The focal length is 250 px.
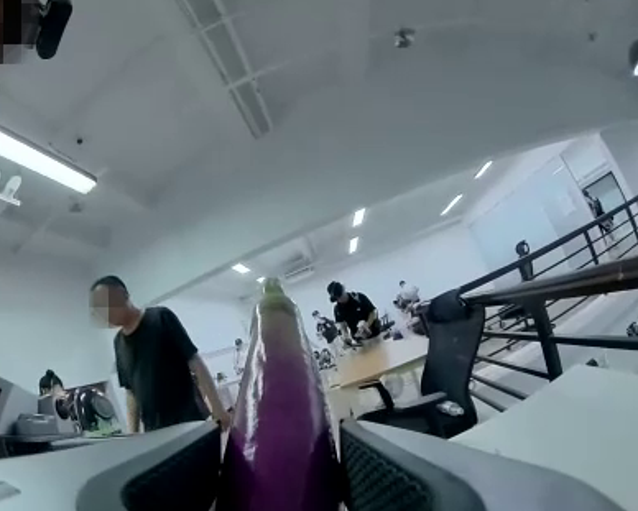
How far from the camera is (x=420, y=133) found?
2707 millimetres

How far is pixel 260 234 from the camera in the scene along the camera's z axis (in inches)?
100.50

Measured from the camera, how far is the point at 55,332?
174.0cm

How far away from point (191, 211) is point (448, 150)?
299.5 cm

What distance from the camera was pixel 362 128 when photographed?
2.734 m

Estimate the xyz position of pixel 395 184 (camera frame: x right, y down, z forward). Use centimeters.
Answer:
(81.4, -75.8, 263.7)

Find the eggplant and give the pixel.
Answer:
[278,480]

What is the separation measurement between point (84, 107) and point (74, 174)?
2.019ft

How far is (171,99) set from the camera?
6.094 feet

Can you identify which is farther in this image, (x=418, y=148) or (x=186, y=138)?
(x=418, y=148)

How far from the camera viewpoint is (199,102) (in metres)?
2.050

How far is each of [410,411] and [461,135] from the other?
301.1 centimetres

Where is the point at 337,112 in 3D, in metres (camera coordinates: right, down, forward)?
(0.248, -1.660, 2.772)

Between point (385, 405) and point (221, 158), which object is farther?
point (221, 158)

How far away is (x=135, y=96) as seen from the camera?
5.335ft

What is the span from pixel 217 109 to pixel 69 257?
2688 millimetres

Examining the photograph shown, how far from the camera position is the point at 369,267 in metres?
6.602

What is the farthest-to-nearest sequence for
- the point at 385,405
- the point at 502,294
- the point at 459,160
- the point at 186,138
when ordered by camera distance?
the point at 459,160, the point at 186,138, the point at 385,405, the point at 502,294
